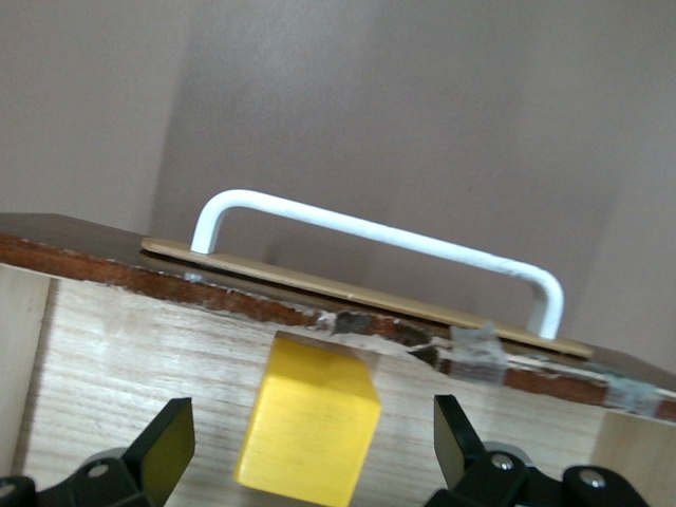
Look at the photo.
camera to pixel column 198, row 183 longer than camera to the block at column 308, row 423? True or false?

True

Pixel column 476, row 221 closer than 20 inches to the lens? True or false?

True

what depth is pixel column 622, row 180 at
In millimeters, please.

325 millimeters

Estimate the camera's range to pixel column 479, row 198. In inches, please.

12.6 inches

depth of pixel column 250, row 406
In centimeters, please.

20.5 centimeters

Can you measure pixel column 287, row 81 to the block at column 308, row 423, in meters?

0.236 meters

